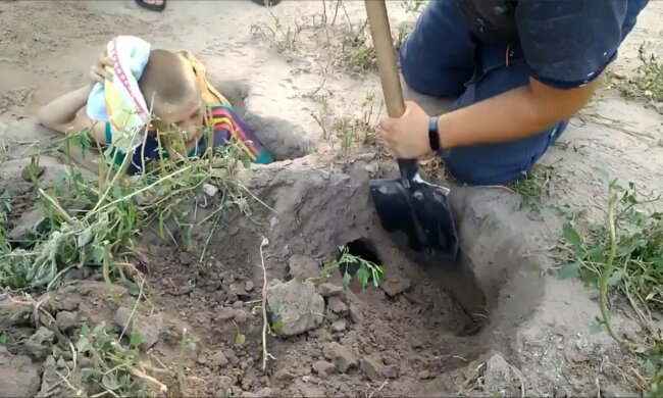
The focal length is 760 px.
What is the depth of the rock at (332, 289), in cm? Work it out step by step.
Edge pixels: (317, 291), (343, 286)
Physical size ≈ 6.2 cm
Size in pixels = √((343 − 317)² + (291 − 286)²) = 26 px
Depth = focal length × physical size / size in pixels = 760 × 6.2 / 26 = 181.2 cm
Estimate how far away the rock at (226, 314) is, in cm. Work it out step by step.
Edge pixels: (216, 314), (235, 314)
Physical size ≈ 4.6 cm
Size in pixels = 235 − 216 = 19 px
Depth = focal length × physical size / size in pixels = 760 × 4.6 / 19 = 184.0 cm
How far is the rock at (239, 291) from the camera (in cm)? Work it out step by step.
Edge pixels: (229, 291), (248, 291)
Physical size ≈ 4.9 cm
Size in pixels = 248 − 229 = 19 px
Depth = focal length × physical size / size in pixels = 760 × 4.9 / 19 = 196.0 cm
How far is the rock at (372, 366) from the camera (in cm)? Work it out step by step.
Edge pixels: (370, 355), (371, 379)
Physical size ≈ 5.4 cm
Size in pixels = √((371 − 370)² + (379 − 355)²) = 24 px
Depth = focal length × physical size / size in pixels = 760 × 5.4 / 24 = 171.0 cm
